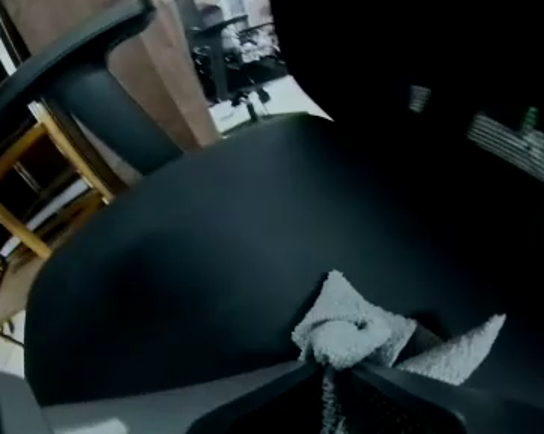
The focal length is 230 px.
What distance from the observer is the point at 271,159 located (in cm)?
21.5

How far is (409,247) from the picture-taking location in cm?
12.0

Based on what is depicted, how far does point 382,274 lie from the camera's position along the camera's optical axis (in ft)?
0.377

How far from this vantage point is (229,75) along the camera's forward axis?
3.261 feet

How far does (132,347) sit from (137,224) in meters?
0.111

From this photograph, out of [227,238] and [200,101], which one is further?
[200,101]

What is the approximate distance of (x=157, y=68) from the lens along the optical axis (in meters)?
0.480

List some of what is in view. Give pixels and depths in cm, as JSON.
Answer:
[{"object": "chair seat", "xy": [185, 269], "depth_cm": 16.0}]

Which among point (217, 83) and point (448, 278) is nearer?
point (448, 278)

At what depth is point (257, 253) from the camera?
15.1 centimetres

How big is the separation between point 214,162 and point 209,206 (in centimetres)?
6.2

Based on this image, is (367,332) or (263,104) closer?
(367,332)

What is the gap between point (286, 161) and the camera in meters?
0.209

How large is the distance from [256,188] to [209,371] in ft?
0.449

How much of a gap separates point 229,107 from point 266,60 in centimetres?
41.7

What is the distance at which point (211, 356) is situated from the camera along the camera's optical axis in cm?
11.6

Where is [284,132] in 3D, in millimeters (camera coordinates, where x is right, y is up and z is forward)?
(11, 91, 245)

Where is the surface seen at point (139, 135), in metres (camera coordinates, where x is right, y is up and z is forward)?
(-0.158, 0.096, 0.263)
